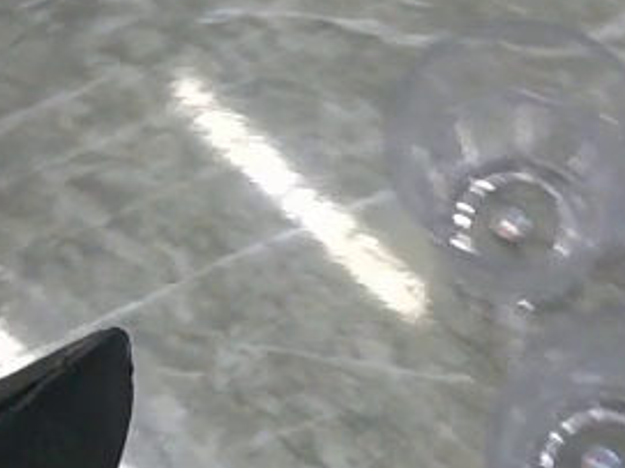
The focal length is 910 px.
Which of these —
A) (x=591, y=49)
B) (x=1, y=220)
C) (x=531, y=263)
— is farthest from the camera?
(x=1, y=220)

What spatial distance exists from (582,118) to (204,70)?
165mm

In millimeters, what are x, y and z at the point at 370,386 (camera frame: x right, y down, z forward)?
(23, 59, 350)

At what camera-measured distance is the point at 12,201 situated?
40.5 cm

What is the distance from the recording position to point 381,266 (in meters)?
0.364

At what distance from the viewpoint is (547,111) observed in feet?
1.213

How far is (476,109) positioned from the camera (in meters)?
0.376

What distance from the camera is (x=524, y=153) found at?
36.6cm

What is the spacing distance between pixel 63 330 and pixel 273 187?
0.103m

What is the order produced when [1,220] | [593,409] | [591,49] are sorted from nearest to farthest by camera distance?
[593,409]
[591,49]
[1,220]

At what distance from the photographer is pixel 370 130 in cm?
38.3

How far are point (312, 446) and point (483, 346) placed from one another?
7.5 centimetres

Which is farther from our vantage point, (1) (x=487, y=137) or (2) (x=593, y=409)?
(1) (x=487, y=137)

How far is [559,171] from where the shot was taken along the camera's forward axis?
361 millimetres

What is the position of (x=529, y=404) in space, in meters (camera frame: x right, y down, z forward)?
(0.082, 0.064, 0.336)

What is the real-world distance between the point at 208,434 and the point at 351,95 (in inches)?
5.97

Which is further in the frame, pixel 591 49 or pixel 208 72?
pixel 208 72

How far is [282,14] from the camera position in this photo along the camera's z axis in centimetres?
40.8

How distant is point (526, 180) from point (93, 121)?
0.624 feet

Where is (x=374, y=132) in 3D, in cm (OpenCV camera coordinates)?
(2.7, -4.3, 38.2)

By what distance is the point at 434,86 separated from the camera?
1.257 feet

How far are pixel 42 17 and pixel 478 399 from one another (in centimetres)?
26.3

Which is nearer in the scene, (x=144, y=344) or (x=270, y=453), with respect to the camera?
(x=270, y=453)
